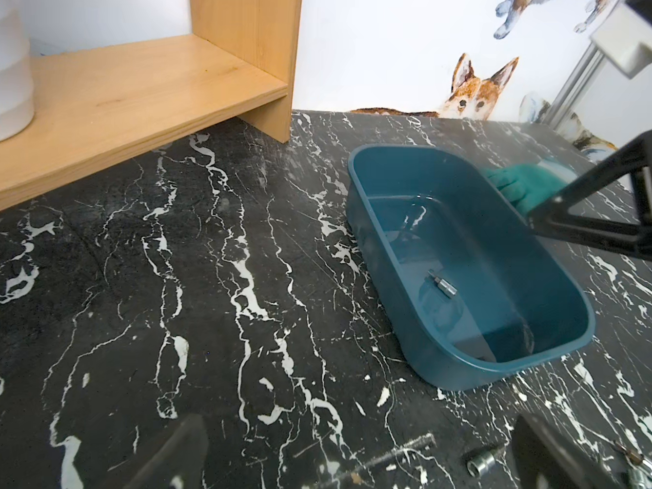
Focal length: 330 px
| the small socket located at <481, 461> camera distance | 0.217 meters |
| the box located at <409, 346> camera distance | 0.246 meters |
| the desktop located at <81, 315> camera distance | 0.250 meters |
| the spot at <338, 343> camera distance | 0.263 meters |
| the spot at <144, 341> camera distance | 0.244 meters |
| the spot at <127, 16> camera distance | 0.412 meters |
| farther item, the spot at <418, 181> vs the spot at <191, 225> | The spot at <418, 181> |
